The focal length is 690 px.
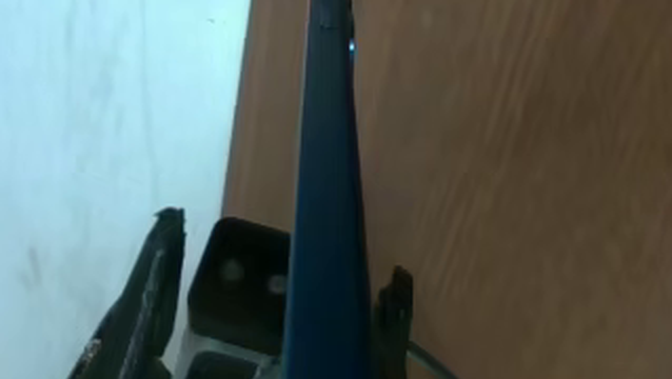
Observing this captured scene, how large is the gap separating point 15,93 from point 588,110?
0.357 metres

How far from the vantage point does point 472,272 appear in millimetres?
443

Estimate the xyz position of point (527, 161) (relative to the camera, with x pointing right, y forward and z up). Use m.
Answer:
(0.111, 0.394, 0.017)

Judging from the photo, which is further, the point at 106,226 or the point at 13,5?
the point at 106,226

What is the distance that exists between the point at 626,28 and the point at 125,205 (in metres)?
0.402

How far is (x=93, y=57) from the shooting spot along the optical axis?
1.555 feet

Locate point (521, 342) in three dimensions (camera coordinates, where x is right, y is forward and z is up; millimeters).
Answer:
(115, 428, -94)

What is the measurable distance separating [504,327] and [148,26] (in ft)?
1.056

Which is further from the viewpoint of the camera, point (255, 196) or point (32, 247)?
point (255, 196)

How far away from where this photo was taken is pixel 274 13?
52.5cm

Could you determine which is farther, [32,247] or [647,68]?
[32,247]

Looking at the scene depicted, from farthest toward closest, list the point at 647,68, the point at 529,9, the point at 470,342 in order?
the point at 470,342
the point at 529,9
the point at 647,68

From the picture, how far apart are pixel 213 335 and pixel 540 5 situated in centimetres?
24.3

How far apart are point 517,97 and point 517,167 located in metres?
0.041

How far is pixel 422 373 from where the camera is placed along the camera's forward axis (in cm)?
50.0

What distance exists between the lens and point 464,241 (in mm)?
441

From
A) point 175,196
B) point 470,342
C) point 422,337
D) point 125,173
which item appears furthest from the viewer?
point 175,196

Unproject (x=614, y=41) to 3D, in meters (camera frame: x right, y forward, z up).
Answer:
(0.140, 0.339, 0.075)

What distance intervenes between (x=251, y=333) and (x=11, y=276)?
0.342 metres

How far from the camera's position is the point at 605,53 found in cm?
34.4

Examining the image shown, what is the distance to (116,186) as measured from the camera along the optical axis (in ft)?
1.788

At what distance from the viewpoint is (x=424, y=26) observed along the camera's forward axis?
16.68 inches

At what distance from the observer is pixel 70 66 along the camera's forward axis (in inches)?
18.28
